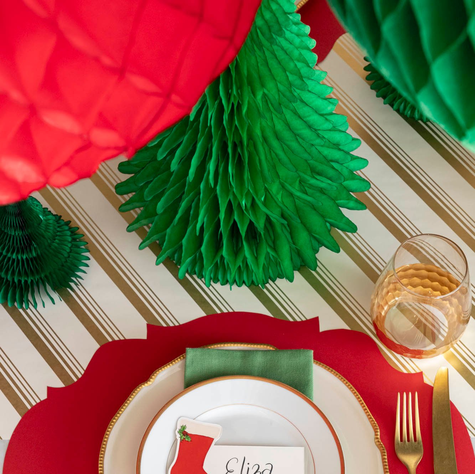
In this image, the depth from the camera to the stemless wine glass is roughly 0.734 m.
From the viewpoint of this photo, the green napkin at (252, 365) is 0.752 m away.
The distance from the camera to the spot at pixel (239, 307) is 0.823 m.
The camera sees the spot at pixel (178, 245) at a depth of 0.797 m.
